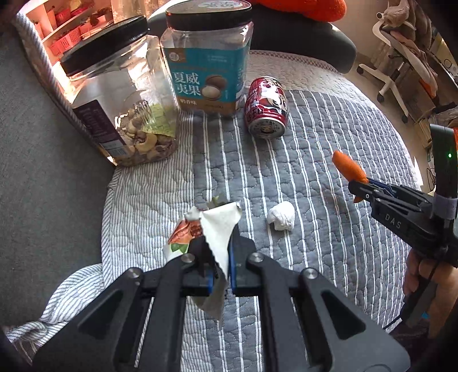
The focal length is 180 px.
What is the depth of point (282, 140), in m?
0.234
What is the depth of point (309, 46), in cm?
29.9
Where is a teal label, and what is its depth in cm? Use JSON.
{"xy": [206, 57], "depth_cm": 14.8}
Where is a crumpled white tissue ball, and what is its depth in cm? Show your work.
Location: (282, 219)
Edges: (280, 202), (280, 231)
Size in pixels = 231 - 202 = 29 px
Real size ≈ 3.1 cm
Distance from the camera = focal length · real size / size in pixels = 180 · 3.1 / 29 = 19.2 cm
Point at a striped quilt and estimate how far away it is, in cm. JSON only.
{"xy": [300, 160], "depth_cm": 22.5}
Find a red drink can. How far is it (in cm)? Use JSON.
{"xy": [266, 107], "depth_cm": 19.8}
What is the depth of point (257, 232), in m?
0.187
